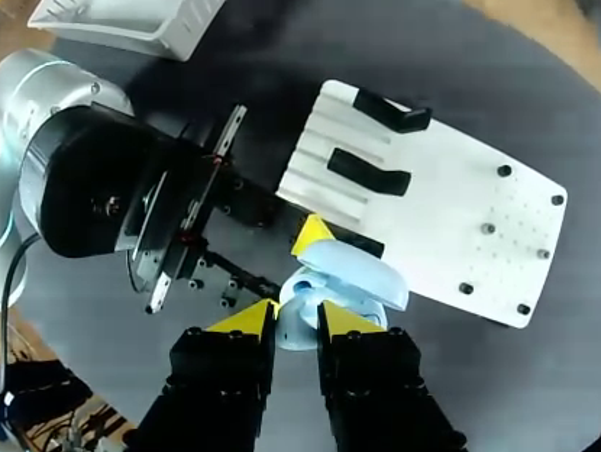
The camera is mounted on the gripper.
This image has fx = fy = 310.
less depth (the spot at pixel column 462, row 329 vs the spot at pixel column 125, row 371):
the spot at pixel column 462, row 329
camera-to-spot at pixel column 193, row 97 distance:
29.7 centimetres
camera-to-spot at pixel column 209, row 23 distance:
29.6 centimetres
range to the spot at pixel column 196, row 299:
29.5 centimetres
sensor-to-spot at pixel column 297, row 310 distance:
13.2 centimetres
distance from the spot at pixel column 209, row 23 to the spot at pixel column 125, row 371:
43.9 centimetres
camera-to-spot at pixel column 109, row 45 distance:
31.1 centimetres
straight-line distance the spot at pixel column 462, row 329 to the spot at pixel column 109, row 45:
55.8 centimetres
